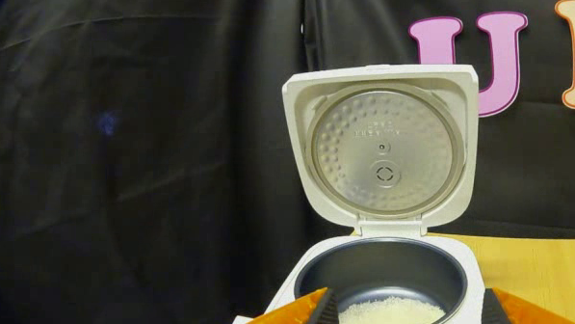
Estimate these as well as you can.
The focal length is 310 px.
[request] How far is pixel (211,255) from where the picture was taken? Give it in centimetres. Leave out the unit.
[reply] 70
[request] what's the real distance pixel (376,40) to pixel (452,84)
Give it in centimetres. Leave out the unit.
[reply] 54
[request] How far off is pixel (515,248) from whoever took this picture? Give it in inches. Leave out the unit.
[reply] 19
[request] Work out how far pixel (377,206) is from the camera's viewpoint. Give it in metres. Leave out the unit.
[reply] 0.39
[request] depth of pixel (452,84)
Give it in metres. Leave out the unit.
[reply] 0.28
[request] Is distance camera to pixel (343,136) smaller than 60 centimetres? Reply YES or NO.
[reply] YES
